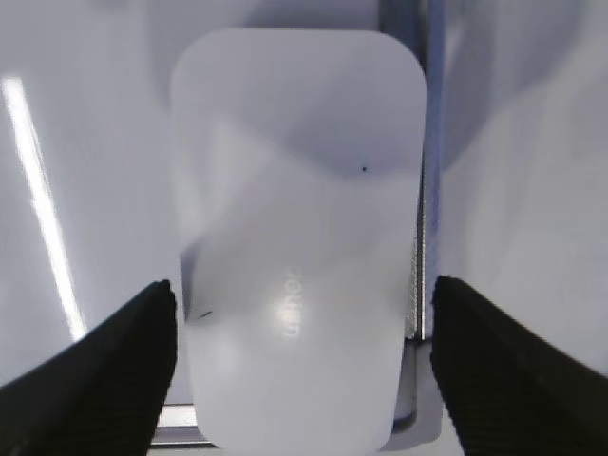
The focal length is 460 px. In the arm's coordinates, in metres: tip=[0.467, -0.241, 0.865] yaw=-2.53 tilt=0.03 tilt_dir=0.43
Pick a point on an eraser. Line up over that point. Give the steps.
Eraser: pixel (299, 218)
Where the gripper would land: (301, 299)
Gap right in the picture ≈ 0.000 m
Gap up in the picture ≈ 0.023 m
Picture right, in the arm's axes = (cos(yaw), sin(yaw)) = (cos(-2.53), sin(-2.53)) = (-0.819, -0.574)
Picture up, in the arm's axes = (-sin(yaw), cos(yaw)) = (0.574, -0.819)
Move = gap right · picture right + gap up · picture up = 0.000 · (-0.819, -0.574) + 0.023 · (0.574, -0.819) = (0.013, -0.019) m
Goal = tip + move = (0.467, -0.241) + (0.013, -0.019) = (0.480, -0.260) m
Length of the move = √(0.013² + (-0.019)²) = 0.023 m
Lined up before the move (within 0.02 m)? 0.023 ≥ 0.02, so no
